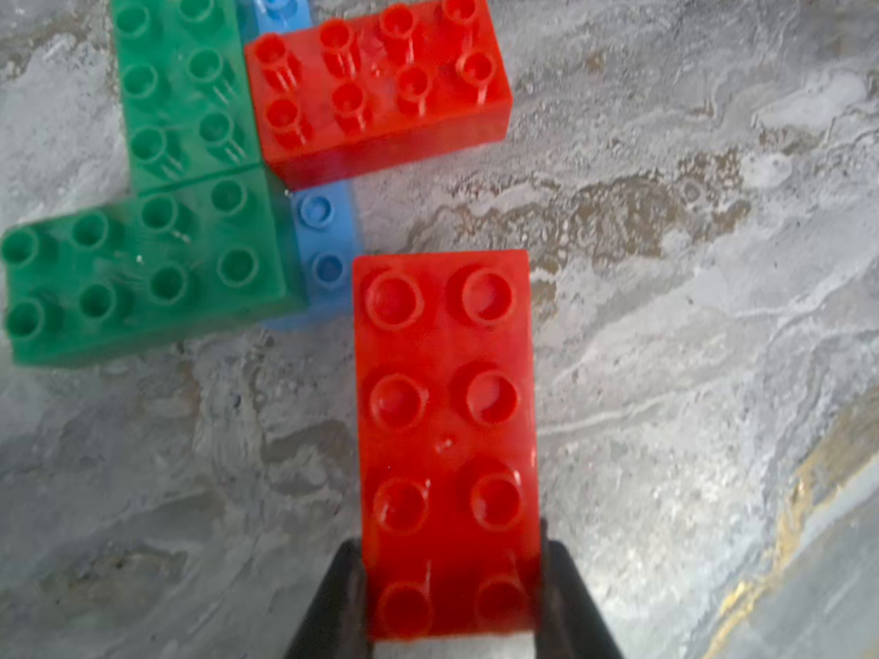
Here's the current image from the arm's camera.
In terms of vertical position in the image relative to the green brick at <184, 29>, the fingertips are further down.
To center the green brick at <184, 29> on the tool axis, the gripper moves 6.8 cm left and 9.0 cm up.
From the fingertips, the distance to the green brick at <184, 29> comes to 13.5 cm.
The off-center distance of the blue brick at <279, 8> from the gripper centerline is 5.1 cm left.
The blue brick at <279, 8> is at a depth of 14.0 cm.
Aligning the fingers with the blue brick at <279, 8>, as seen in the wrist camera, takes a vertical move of 9.6 cm up.
